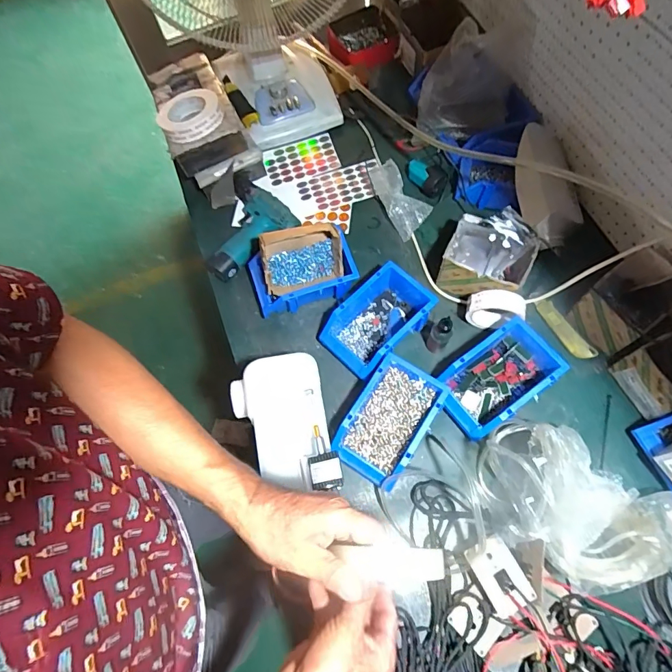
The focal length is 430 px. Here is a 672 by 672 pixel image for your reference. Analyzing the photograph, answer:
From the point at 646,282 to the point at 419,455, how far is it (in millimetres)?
491

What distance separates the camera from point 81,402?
0.36 meters

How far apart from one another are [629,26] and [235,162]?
0.69 meters

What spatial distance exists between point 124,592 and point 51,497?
0.318 ft

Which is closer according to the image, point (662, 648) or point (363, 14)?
point (662, 648)

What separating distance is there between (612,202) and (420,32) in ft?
2.32

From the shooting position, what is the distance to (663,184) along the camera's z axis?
0.68 meters

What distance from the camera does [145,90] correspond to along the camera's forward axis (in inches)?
71.97

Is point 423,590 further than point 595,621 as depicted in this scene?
Yes

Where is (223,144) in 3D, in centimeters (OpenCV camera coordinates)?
(-22.2, -37.9, 85.1)

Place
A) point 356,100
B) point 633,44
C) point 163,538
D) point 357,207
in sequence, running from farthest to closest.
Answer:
point 356,100 → point 357,207 → point 633,44 → point 163,538

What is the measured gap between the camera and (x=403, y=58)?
1037 mm

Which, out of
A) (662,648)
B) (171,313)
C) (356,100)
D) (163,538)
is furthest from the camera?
(171,313)

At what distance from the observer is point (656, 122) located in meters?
0.66

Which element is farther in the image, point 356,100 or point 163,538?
point 356,100

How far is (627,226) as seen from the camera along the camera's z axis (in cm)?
53.7

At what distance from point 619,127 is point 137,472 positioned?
2.890 ft

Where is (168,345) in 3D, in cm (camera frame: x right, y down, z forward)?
(-62.4, 3.4, 160.9)

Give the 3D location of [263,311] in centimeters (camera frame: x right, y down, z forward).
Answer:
(-13.1, -4.5, 78.2)

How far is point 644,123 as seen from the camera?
67.8 cm

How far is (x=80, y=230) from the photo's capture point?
176.6 centimetres

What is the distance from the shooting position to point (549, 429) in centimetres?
57.2

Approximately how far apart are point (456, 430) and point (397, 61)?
0.89m
